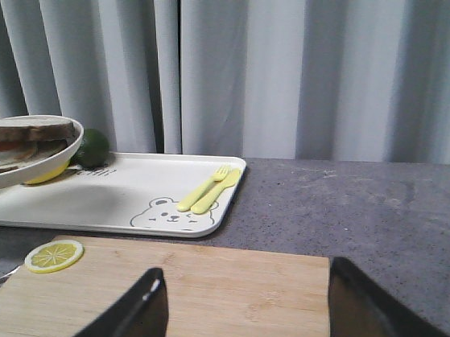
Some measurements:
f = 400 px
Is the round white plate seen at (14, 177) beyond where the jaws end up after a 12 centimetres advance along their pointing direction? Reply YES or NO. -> YES
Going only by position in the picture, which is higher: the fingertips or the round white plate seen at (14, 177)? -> In the picture, the round white plate seen at (14, 177) appears higher than the fingertips.
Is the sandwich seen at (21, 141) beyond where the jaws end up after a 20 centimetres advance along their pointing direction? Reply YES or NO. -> YES
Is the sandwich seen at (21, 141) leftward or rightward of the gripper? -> The sandwich seen at (21, 141)? left.
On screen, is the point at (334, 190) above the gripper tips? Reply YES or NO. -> YES.
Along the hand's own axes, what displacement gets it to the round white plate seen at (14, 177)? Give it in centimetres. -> You'd move 24.6 centimetres to the left, 7.0 centimetres down and 29.6 centimetres forward.
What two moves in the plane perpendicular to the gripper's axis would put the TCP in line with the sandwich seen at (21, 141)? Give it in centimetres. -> To center the sandwich seen at (21, 141) on the tool axis, the gripper moves 26.3 centimetres to the left and 4.5 centimetres down.
